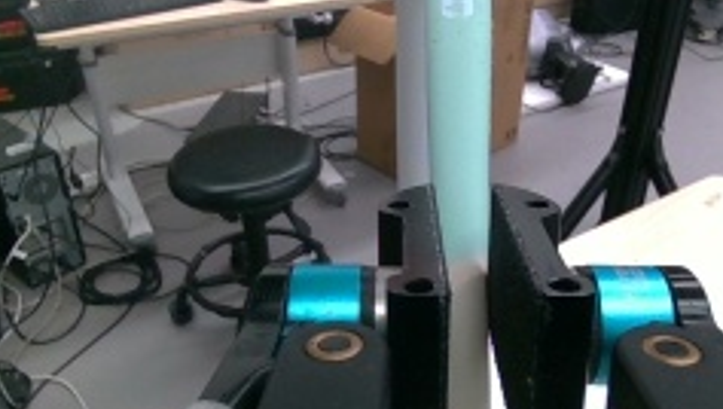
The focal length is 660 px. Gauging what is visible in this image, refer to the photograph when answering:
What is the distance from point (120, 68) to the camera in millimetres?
1982

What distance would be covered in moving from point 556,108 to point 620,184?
106.2cm

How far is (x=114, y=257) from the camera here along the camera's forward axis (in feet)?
5.896

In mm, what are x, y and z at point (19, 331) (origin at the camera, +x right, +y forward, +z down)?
(-810, 1617, 302)

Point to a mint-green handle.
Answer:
(459, 86)

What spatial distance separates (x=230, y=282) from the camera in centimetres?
160.0

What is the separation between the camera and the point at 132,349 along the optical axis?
1.560m

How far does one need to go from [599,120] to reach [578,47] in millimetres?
519

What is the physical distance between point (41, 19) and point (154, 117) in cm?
113.3

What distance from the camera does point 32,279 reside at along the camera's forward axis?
5.493ft

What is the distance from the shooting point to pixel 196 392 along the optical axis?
144.3 cm

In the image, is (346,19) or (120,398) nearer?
(120,398)

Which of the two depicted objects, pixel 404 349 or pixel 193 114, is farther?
pixel 193 114

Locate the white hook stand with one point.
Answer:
(410, 28)

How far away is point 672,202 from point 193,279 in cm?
110.4

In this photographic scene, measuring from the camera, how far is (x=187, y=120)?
262.9 centimetres

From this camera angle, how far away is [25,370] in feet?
4.946

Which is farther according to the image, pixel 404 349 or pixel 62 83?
pixel 62 83

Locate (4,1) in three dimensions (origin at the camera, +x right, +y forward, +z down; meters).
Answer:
(-1.316, 2.527, -0.751)
